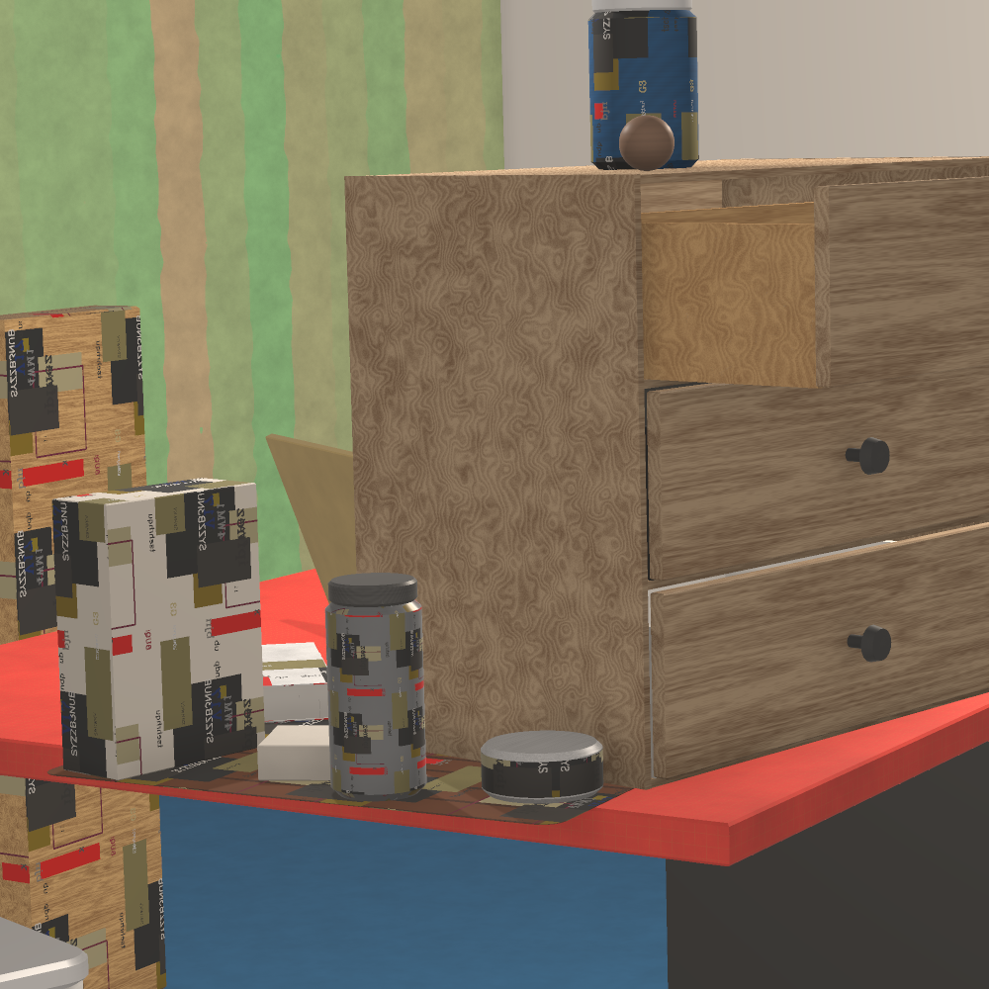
What is the distance between the camera and the box at (158, 626)?
=> 7.1 feet.
distance from camera to the can at (542, 766)?
=> 6.7 feet.
How far into the scene is the jar at (643, 75), counting from the camera?
=> 7.2 feet.
Given the spot at (125, 141) and the spot at (716, 651), return the one farther from the camera.
=> The spot at (125, 141).
camera to the spot at (943, 588) distance pls
=> 7.6 feet.
quick q: the spot at (856, 619) under 3.8 feet from the cam?
=> No.
Determine whether the ball at (646, 142) is located at a distance greater than 10 feet from the camera.
=> No.
farther from camera: the spot at (360, 726) or the spot at (50, 876)?
=> The spot at (50, 876).
